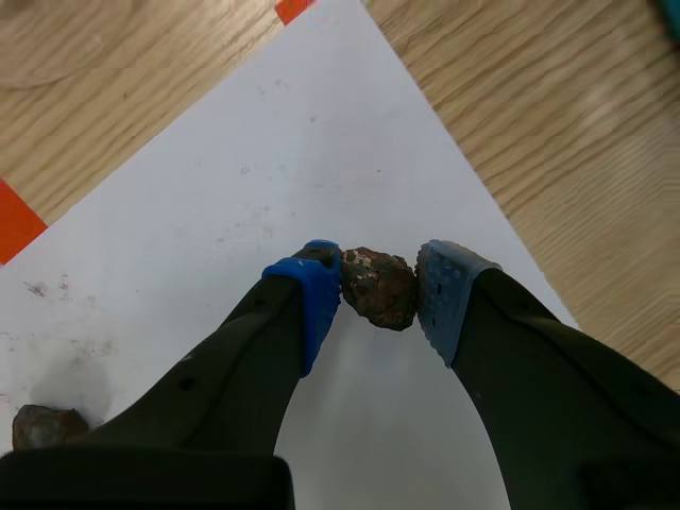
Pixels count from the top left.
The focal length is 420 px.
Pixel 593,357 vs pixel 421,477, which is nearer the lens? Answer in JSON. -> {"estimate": "pixel 593,357"}
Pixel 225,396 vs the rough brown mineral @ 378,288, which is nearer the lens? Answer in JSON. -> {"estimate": "pixel 225,396"}
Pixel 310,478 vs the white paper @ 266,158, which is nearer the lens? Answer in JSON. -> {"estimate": "white paper @ 266,158"}
